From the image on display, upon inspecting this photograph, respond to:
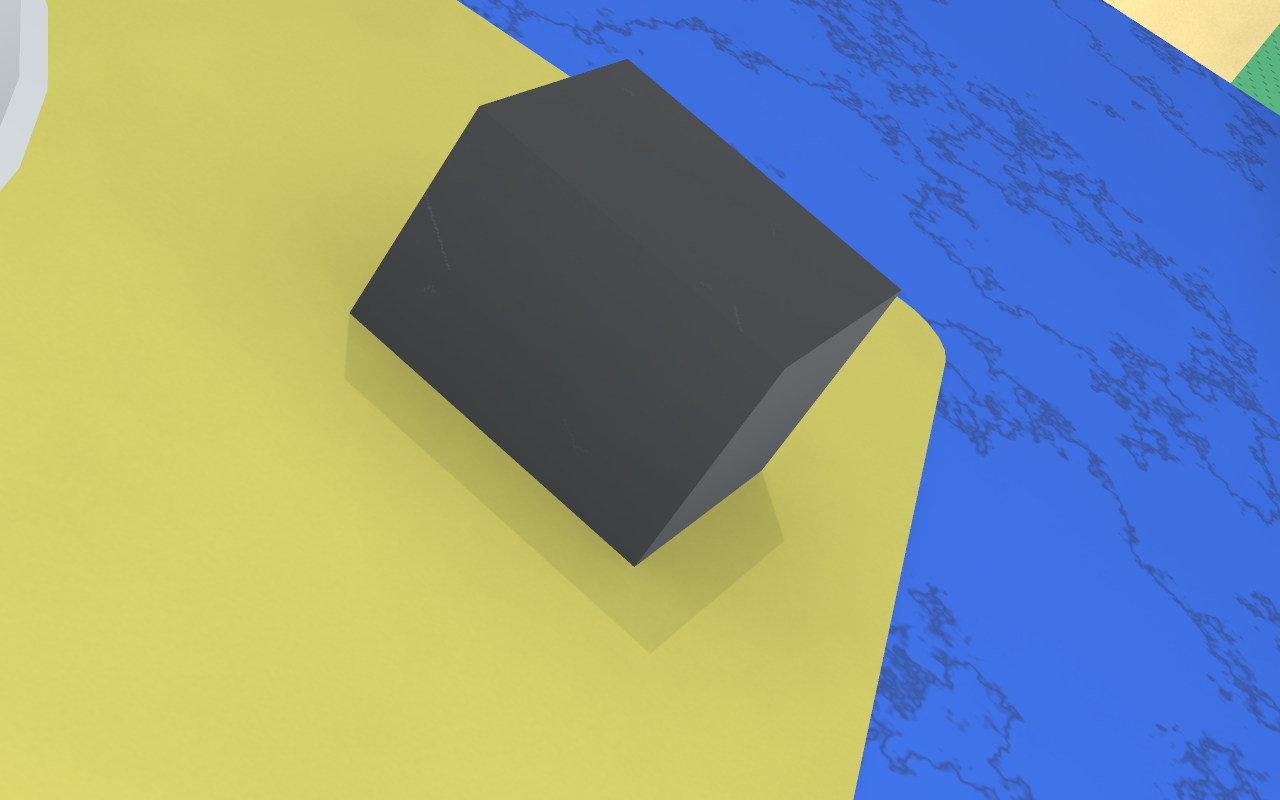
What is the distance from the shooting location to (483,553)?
31.2 cm

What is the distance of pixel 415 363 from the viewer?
33.6 cm

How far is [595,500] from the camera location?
0.329 m

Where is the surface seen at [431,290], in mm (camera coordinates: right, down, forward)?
(-29, -15, 331)

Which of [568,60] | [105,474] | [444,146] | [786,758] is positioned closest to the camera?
[105,474]

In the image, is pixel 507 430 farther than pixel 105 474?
Yes

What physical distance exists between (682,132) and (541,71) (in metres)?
0.093

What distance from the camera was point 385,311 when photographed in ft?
1.100

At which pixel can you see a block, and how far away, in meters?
[620, 301], 0.319 meters

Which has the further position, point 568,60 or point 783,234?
point 568,60

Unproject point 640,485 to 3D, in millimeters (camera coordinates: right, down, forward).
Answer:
(0, 12, 325)

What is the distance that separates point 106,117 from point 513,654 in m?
0.105

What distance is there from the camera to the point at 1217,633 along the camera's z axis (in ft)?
1.365

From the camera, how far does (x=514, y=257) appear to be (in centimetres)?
32.4

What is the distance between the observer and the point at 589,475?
1.076ft

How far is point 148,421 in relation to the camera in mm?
294

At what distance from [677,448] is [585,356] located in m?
0.018

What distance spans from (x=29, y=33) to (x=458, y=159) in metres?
0.090
